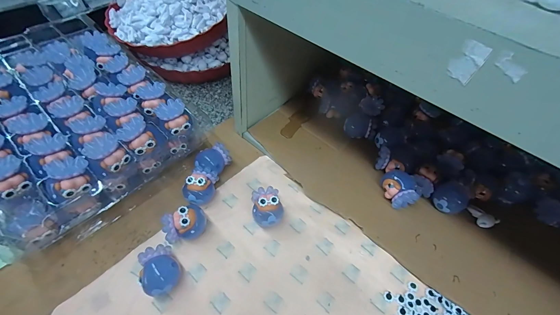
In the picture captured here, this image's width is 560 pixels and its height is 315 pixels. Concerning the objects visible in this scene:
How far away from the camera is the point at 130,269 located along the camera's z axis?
0.33m

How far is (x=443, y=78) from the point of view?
19.8 cm

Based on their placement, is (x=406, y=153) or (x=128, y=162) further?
(x=406, y=153)

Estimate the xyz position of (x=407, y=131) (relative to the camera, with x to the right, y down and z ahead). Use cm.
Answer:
(20.5, -4.1, 43.7)

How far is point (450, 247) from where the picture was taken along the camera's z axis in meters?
0.35

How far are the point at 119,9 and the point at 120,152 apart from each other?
32.3cm

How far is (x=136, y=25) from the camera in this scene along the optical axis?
450 mm

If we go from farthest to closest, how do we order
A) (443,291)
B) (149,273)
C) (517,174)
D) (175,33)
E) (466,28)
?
(175,33), (517,174), (443,291), (149,273), (466,28)

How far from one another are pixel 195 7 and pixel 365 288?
0.50m

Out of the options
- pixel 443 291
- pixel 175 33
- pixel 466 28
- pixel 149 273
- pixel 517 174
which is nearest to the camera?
pixel 466 28

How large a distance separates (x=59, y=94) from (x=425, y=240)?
20.64 inches

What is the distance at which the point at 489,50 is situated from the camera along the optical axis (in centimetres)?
17.0

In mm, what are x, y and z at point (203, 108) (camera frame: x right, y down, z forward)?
(-142, -91, 504)

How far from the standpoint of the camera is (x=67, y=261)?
32.4cm

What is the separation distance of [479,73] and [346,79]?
33.4 centimetres

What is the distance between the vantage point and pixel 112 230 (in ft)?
1.15

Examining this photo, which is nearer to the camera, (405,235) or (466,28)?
(466,28)

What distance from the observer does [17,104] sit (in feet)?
1.12

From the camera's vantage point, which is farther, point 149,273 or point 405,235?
point 405,235

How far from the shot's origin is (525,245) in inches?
14.44

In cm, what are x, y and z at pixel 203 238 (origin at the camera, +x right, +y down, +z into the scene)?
(-10.0, 10.6, 35.4)

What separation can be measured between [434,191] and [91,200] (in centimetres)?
45.5

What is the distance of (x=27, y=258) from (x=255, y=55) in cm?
36.7
